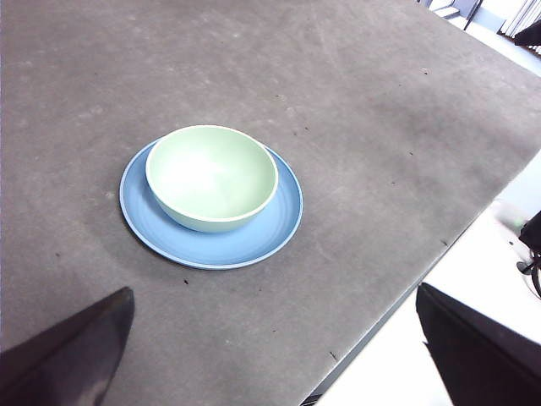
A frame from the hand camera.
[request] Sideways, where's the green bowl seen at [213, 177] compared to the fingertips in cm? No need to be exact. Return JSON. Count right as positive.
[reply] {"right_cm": -8}
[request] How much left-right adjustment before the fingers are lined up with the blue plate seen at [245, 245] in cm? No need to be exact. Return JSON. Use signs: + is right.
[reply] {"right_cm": -4}
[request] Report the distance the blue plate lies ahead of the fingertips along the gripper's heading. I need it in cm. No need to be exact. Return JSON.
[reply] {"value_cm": 27}
